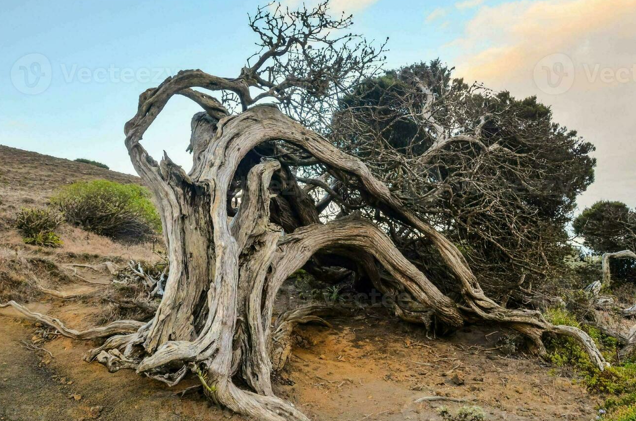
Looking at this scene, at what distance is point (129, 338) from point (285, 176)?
12.0 ft

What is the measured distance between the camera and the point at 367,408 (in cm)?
525

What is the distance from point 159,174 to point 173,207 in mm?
501

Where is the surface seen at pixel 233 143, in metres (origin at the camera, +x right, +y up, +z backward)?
(-1.21, 0.96, -6.26)

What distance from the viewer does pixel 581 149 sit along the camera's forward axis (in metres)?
11.6

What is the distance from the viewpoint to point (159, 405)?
14.9 feet

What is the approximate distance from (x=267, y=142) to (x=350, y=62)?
2.18 m

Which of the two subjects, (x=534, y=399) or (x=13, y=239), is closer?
(x=534, y=399)

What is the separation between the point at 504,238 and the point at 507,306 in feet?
5.18

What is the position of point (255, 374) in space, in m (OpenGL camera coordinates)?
(-0.71, -1.86, -5.04)

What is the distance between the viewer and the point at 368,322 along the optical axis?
8.82 meters

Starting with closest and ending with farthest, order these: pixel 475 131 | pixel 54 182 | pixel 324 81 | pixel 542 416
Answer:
pixel 542 416
pixel 324 81
pixel 475 131
pixel 54 182

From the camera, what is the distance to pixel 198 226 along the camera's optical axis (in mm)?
5588

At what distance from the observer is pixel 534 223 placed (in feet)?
29.1

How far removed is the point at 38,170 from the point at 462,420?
88.6 ft

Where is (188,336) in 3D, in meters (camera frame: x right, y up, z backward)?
(-1.48, -1.44, -5.08)

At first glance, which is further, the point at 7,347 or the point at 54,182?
the point at 54,182

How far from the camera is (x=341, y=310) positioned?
29.6ft

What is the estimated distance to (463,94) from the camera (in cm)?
980

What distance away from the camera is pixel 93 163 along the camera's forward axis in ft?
117

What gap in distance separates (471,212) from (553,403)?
3.46m

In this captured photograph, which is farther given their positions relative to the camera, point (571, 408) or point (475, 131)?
point (475, 131)

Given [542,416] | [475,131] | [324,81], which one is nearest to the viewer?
[542,416]
